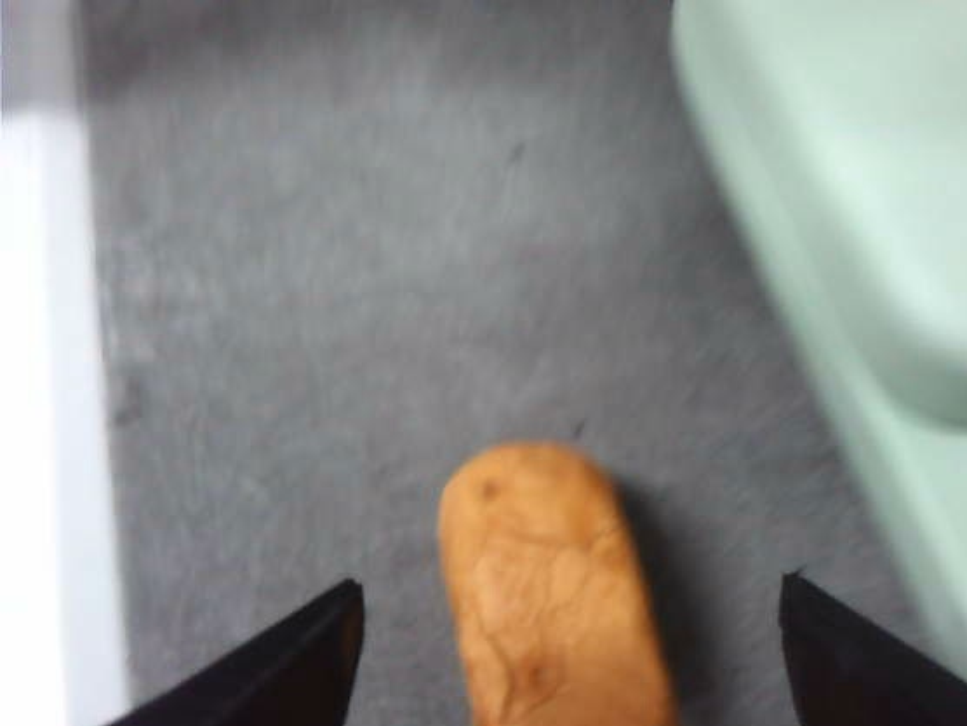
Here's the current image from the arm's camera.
Estimate the straight-line distance from the gripper tips to the brown potato at pixel column 574, row 709.
Approximately 5.0 cm.

